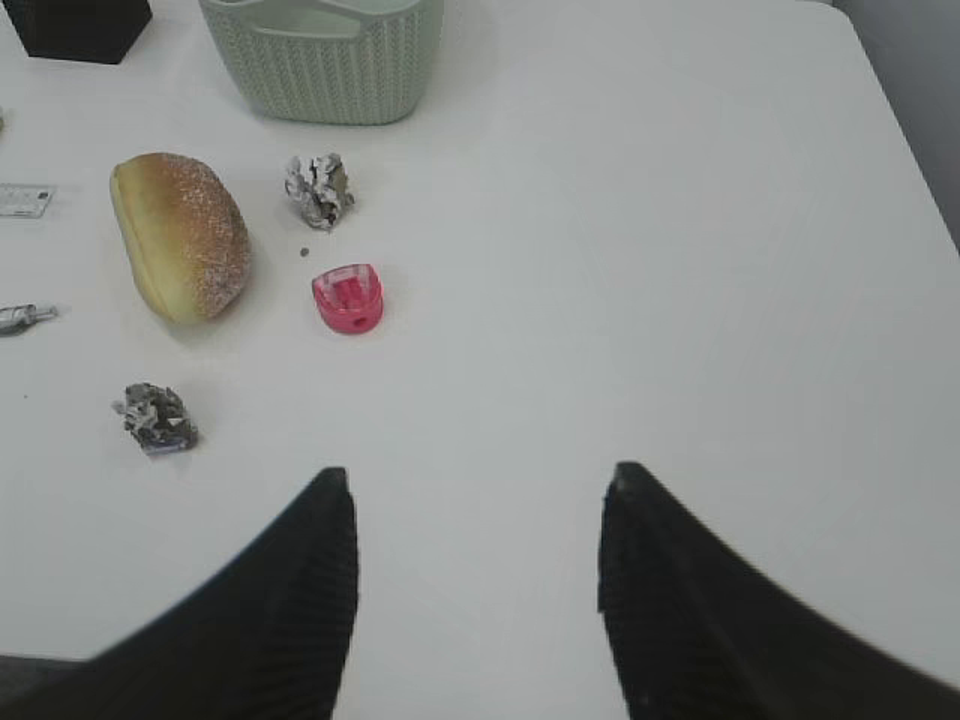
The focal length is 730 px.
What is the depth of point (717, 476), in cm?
36.6
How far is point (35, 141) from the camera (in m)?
0.499
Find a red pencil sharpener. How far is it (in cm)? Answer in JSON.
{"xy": [348, 293], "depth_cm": 40.7}
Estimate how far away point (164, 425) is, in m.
0.353
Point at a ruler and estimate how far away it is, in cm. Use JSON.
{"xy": [21, 201], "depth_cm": 46.1}
